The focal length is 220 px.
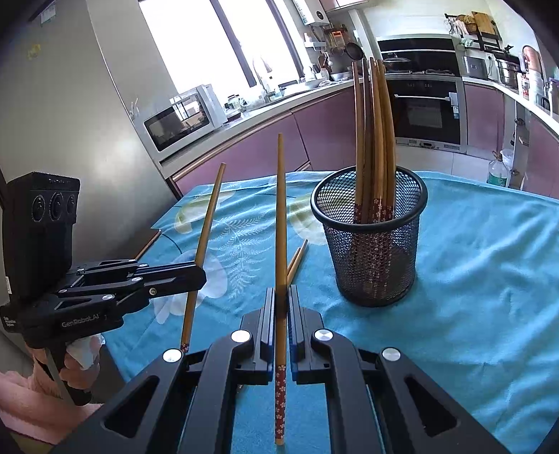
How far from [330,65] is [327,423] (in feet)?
8.637

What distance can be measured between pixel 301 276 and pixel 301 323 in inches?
6.04

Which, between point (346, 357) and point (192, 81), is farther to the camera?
point (192, 81)

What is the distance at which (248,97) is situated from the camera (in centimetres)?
145.0

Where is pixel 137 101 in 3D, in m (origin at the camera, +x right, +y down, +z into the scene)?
(-0.819, -0.751, 0.928)

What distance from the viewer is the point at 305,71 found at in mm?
1911

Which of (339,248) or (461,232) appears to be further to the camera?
(461,232)

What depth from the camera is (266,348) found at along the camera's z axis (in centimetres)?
7.4

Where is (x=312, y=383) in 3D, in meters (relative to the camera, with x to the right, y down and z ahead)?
(0.012, 0.056, 0.064)

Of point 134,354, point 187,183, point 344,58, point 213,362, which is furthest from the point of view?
point 344,58

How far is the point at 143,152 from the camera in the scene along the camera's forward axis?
0.559m

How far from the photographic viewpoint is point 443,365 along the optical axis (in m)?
0.107

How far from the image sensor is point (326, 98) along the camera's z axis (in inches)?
49.37

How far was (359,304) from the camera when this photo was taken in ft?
0.598

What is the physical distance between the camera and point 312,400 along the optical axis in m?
0.129

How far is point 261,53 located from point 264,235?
211.9 centimetres

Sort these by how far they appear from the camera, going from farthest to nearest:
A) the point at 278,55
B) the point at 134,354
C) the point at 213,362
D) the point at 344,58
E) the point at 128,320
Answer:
the point at 344,58
the point at 278,55
the point at 128,320
the point at 134,354
the point at 213,362

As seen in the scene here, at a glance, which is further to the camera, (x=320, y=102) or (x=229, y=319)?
(x=320, y=102)

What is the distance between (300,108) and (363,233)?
119.4cm

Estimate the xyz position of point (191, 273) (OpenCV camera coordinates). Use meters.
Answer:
(-0.061, 0.032, 0.143)

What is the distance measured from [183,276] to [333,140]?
146.7 cm

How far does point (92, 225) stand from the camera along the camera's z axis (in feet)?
1.550

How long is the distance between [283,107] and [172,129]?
0.567 meters
